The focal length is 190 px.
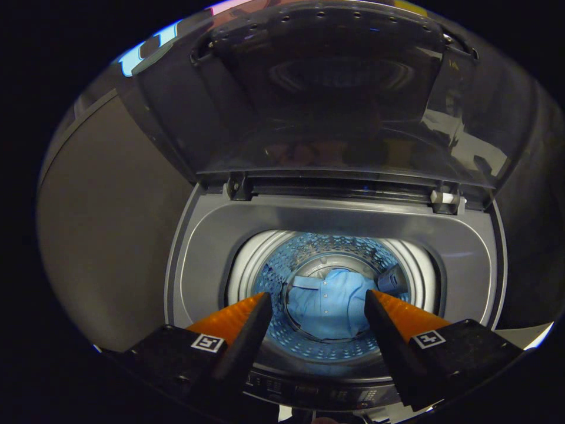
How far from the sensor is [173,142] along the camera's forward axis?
8.51 inches

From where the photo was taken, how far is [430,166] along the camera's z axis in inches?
6.08

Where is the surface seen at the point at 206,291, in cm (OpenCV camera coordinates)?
(-12.8, 14.1, 26.2)

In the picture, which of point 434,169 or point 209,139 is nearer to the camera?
point 434,169

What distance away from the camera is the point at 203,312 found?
0.731 feet

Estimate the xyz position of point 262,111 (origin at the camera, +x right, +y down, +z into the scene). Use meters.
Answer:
(-0.024, -0.110, 0.157)

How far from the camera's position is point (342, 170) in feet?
0.67

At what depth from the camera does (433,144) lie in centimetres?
13.0

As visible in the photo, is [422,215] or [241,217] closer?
[422,215]

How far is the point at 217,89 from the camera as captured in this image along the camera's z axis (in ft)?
0.45

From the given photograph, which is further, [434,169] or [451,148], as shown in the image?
[434,169]

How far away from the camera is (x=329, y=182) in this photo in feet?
0.77

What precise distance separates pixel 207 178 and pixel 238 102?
16.0cm

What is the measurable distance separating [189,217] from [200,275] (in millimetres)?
105

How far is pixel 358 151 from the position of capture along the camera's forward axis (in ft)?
0.57

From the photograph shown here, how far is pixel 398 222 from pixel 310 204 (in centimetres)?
12.0

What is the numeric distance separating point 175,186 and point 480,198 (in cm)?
45.3

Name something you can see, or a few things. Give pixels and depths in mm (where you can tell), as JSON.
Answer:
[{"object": "lid", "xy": [326, 99], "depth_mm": 131}, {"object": "light-blue shirt", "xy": [328, 303]}, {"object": "top-loading washing machine", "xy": [467, 258]}]
